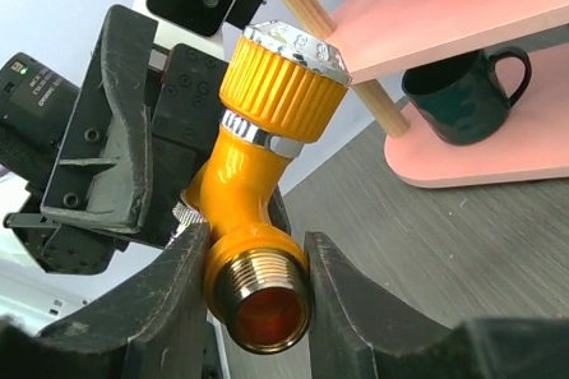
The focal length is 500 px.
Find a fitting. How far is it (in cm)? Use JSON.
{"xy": [285, 83], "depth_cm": 14.7}
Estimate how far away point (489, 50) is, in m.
0.622
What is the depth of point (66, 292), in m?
0.516
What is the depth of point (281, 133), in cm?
15.4
